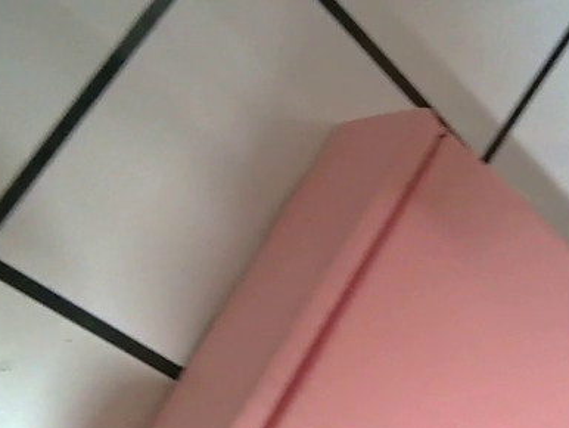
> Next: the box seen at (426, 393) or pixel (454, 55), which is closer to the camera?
the box seen at (426, 393)
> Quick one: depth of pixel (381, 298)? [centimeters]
around 12.5 cm
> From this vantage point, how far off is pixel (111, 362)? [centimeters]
around 14.3 cm
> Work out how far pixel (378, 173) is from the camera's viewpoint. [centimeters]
around 12.8 cm
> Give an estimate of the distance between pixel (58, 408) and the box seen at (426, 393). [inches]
around 3.5 in
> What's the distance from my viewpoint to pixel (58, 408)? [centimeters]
around 13.9 cm
